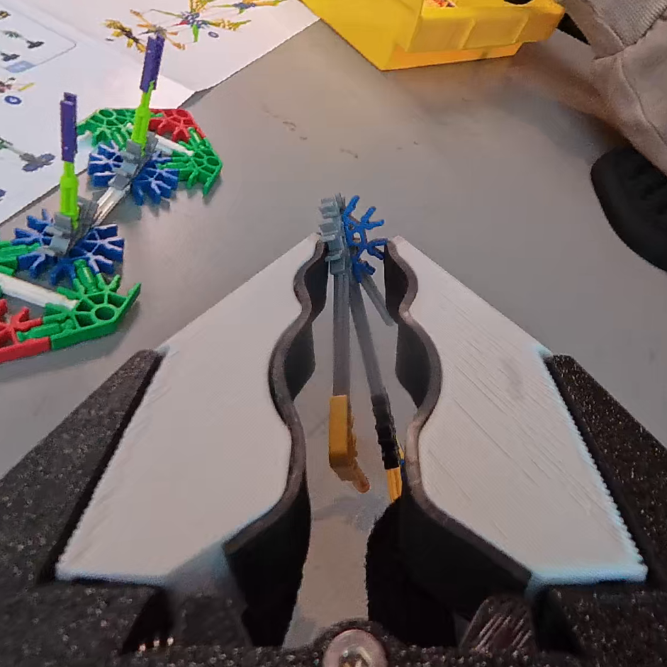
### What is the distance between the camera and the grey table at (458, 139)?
38.3cm

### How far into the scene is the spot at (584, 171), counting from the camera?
41.5cm

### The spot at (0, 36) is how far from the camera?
29.7cm

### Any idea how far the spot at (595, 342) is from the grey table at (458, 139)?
17.3cm

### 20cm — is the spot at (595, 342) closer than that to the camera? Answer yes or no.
no

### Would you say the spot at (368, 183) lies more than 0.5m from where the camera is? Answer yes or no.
no

